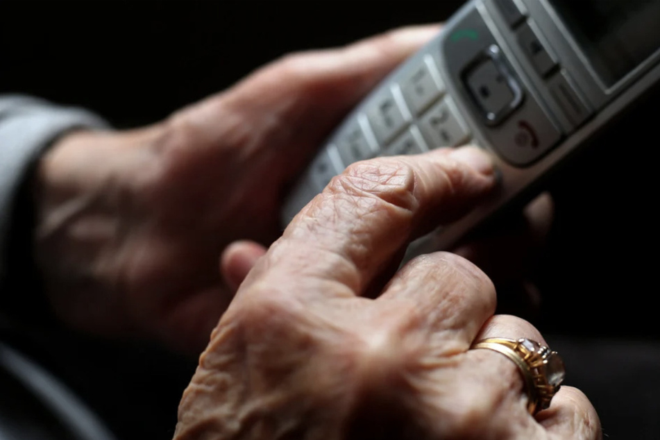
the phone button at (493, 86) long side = 19 mm
